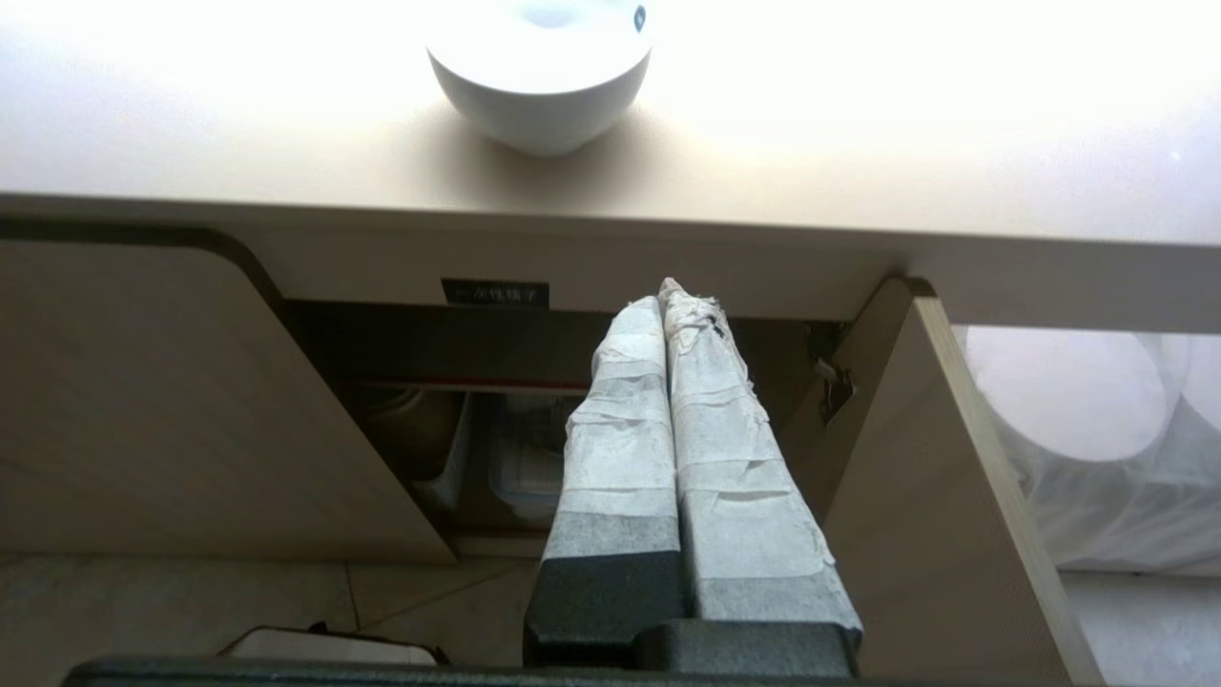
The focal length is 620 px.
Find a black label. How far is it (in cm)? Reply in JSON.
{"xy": [494, 292], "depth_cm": 40.4}
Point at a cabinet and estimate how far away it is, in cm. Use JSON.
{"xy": [420, 409], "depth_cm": 87.3}
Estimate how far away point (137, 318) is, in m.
0.416
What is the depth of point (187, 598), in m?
1.131
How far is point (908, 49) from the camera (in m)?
0.394
